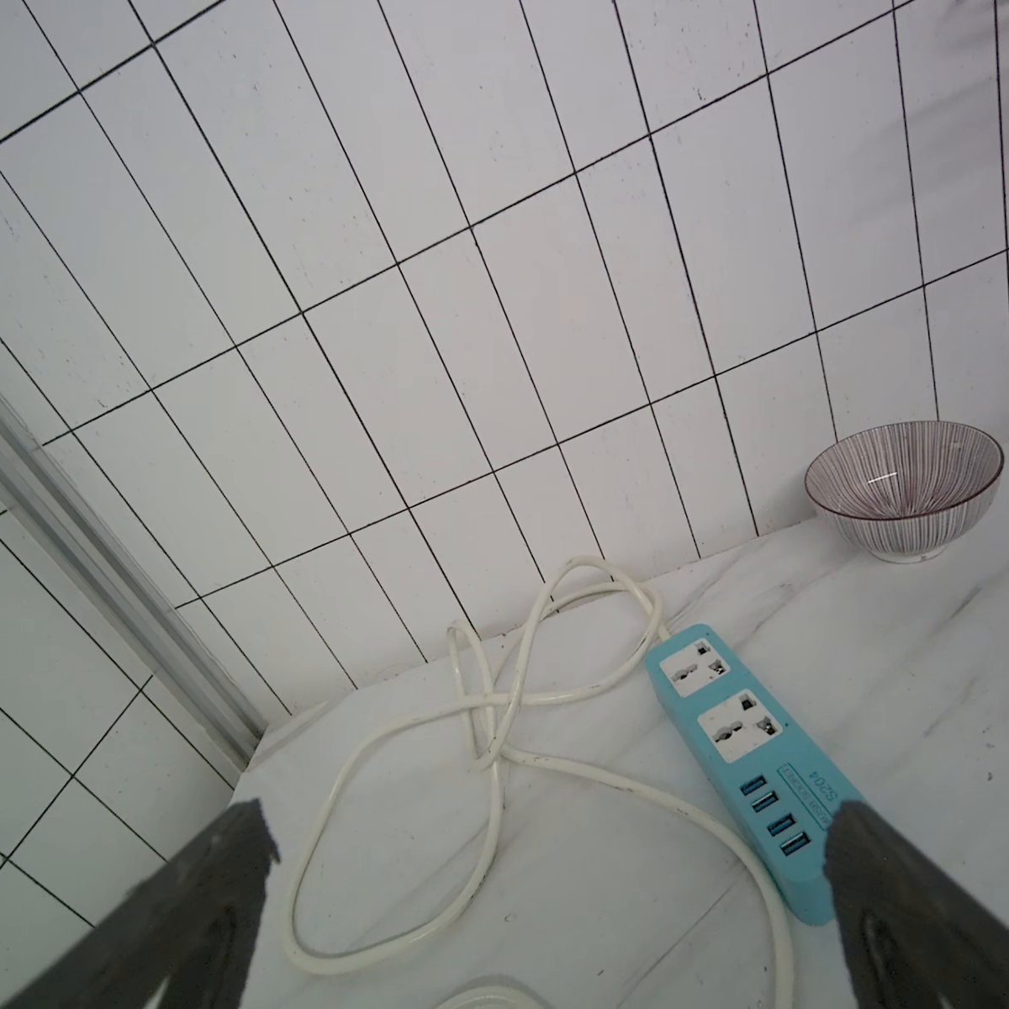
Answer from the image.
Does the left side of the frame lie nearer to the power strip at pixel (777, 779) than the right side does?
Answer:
no
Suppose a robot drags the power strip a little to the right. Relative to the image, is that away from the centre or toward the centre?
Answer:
away from the centre
